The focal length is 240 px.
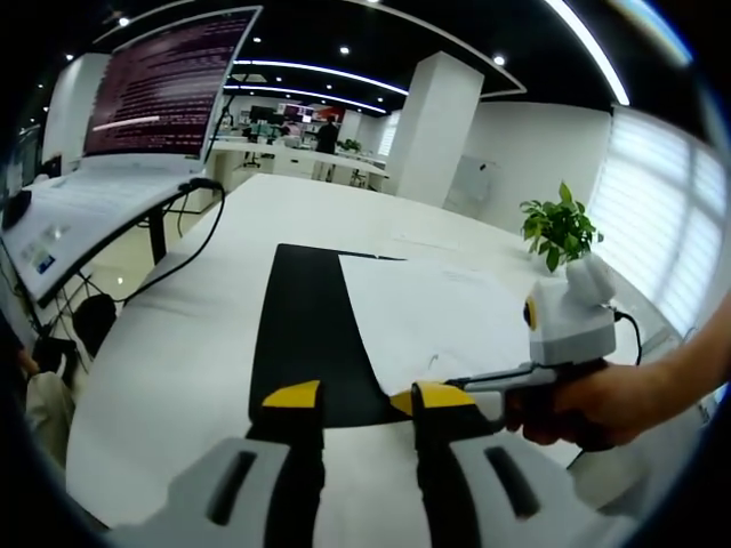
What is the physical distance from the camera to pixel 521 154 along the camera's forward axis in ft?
8.104

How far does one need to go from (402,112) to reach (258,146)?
6.470 feet

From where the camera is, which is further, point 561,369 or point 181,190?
point 181,190

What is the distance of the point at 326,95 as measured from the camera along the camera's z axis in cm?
540.2

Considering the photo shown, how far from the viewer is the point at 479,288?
44.1 cm

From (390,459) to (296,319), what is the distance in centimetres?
17.9

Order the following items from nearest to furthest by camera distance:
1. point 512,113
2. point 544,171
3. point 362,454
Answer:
point 362,454 < point 544,171 < point 512,113

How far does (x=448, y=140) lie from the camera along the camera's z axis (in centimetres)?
258.2

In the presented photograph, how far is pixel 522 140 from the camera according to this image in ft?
7.962

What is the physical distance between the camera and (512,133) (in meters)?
2.578

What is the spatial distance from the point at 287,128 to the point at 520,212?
4192 mm

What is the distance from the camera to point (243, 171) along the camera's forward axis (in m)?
4.170

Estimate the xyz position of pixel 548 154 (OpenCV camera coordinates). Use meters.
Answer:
(2.226, -1.465, 2.064)

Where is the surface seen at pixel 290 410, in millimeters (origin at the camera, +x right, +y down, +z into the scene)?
(-27, 48, 72)

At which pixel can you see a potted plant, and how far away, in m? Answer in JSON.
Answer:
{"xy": [560, 228], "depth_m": 0.705}

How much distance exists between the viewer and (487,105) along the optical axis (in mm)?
3002

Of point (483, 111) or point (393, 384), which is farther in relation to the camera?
point (483, 111)

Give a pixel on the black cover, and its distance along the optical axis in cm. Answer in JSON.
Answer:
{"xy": [310, 331], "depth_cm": 25.1}

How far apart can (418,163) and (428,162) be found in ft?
0.488
